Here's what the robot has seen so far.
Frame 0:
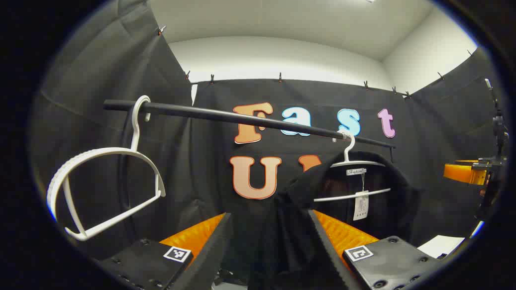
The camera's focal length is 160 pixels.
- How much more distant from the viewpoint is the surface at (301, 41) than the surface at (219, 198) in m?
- 1.401 m.
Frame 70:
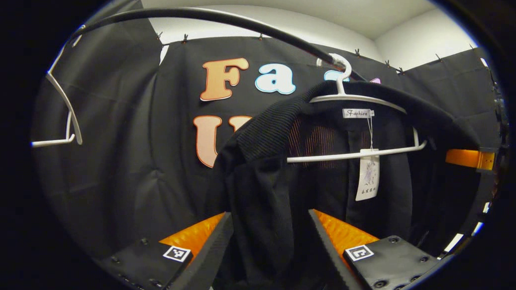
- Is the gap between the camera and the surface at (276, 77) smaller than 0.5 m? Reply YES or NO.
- NO.
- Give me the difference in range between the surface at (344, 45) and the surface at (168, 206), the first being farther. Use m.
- 1.015 m.
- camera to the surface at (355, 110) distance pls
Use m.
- 0.216 m.
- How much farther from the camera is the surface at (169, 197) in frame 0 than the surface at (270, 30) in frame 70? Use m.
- 0.589 m.
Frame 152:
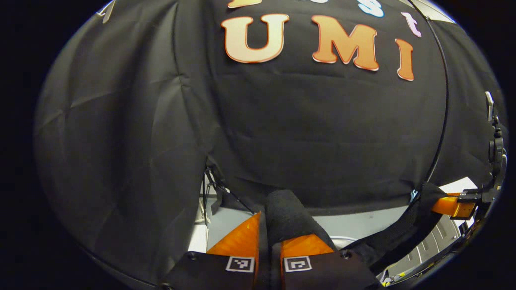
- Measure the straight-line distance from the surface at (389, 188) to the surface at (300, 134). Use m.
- 0.923 m.
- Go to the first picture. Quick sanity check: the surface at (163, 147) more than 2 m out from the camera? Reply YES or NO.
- NO.
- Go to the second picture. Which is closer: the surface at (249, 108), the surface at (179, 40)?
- The surface at (249, 108).
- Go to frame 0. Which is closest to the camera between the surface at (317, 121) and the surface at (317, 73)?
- The surface at (317, 121).
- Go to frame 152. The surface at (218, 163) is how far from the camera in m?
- 0.926 m.
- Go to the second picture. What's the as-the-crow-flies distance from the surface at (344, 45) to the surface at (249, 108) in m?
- 2.255 m.
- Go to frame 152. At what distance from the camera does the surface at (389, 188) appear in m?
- 0.879 m.
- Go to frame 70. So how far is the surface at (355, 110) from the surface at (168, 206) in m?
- 0.955 m.
